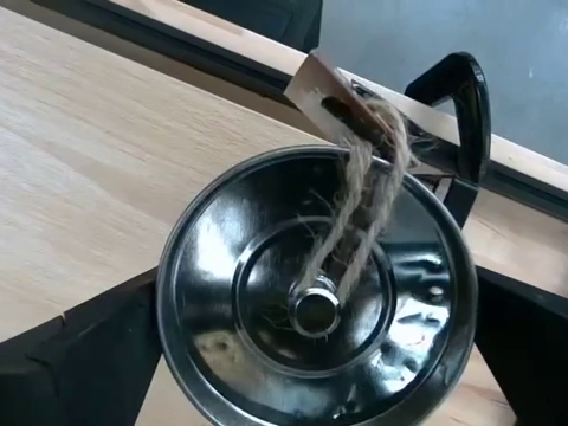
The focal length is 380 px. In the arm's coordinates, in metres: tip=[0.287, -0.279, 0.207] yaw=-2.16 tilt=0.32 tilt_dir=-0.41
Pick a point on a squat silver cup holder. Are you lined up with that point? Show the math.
Squat silver cup holder: pixel (315, 295)
Spot straight below the gripper: (326, 280)
Gap right in the picture ≈ -0.003 m
Gap up in the picture ≈ 0.001 m
Picture right, in the arm's axes = (cos(yaw), sin(yaw)) = (cos(-2.16), sin(-2.16)) = (-0.556, -0.831)
Picture up, in the arm's axes = (-sin(yaw), cos(yaw)) = (0.831, -0.556)
Move = gap right × picture right + gap up × picture up = -0.003 × (-0.556, -0.831) + 0.001 × (0.831, -0.556) = (0.002, 0.002) m
New position = tip + move = (0.287, -0.279) + (0.002, 0.002) = (0.289, -0.277) m
Distance to move = √(0.002² + 0.002²) = 0.003 m
Lined up (within 0.02 m)? 0.003 < 0.02, so yes
